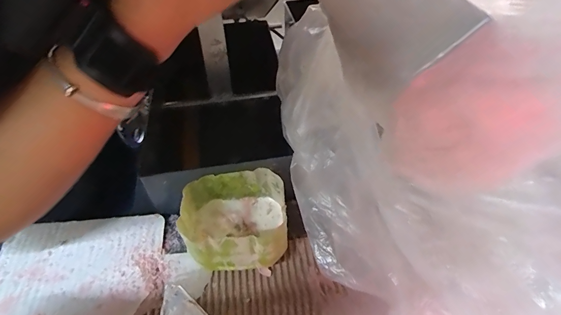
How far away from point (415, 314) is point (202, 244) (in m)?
0.16

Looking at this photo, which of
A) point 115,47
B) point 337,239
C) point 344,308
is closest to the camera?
point 115,47

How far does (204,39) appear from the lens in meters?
0.40

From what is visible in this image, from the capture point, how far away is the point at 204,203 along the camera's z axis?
1.130 ft

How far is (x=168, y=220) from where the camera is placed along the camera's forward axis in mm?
355

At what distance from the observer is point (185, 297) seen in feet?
0.62

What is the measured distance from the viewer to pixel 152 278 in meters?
0.31

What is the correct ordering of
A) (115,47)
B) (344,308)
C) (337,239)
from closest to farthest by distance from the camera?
(115,47), (337,239), (344,308)

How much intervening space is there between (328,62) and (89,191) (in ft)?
1.49

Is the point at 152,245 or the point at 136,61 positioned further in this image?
the point at 152,245

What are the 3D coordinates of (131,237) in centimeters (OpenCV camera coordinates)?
(-15.0, 8.0, 33.7)

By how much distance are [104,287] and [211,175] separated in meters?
0.14

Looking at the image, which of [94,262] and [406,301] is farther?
[94,262]

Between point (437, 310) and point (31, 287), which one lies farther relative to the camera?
point (31, 287)

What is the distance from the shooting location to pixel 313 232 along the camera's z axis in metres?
0.23

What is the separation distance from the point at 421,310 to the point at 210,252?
164mm

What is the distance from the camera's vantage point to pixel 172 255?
328mm

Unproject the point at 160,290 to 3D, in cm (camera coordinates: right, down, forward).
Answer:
(-10.9, 12.2, 30.7)

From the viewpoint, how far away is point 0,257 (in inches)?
12.73

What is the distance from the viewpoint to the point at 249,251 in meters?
0.28

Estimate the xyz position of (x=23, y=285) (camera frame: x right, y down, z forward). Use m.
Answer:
(-0.236, 0.117, 0.308)

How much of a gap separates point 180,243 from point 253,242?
0.10m

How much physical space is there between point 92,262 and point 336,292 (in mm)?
231
